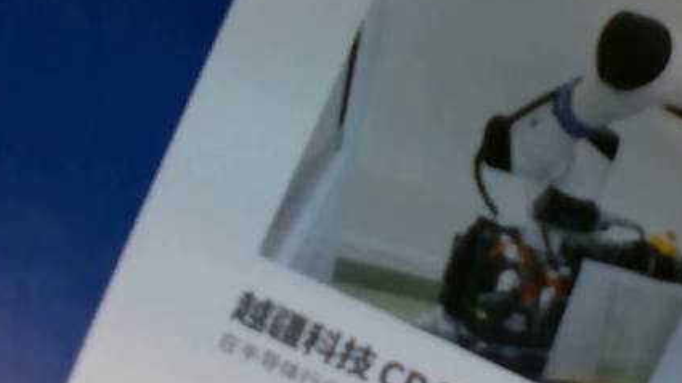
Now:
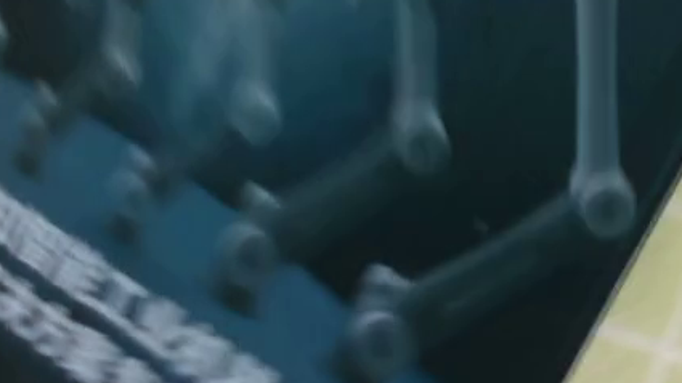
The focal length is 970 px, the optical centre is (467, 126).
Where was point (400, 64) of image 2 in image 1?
out of view
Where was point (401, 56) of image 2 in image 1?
out of view
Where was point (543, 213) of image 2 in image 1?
out of view
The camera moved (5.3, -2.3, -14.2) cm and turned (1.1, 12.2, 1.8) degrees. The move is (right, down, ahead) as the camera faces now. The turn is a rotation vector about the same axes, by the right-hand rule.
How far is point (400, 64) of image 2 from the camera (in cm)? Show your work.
Same point in image 1: out of view, so can't triangulate
Depth ≈ 27.0 cm
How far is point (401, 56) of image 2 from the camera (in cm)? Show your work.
Same point in image 1: out of view, so can't triangulate
Depth ≈ 27.0 cm
